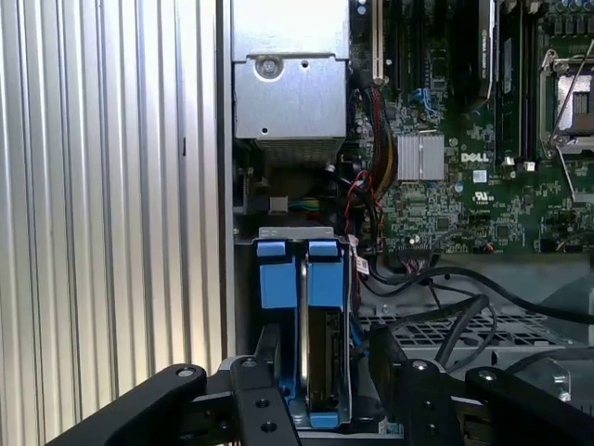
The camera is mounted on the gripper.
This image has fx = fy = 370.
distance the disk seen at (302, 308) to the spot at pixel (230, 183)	87 mm.
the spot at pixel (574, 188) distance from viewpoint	352 mm.
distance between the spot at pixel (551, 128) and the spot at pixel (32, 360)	569 mm.
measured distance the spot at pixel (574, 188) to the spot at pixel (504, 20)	172 mm.
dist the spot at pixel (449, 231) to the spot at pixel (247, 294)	216 mm.
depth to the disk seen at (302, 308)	228 mm.
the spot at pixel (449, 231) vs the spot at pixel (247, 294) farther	The spot at pixel (449, 231).
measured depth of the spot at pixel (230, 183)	203 mm.
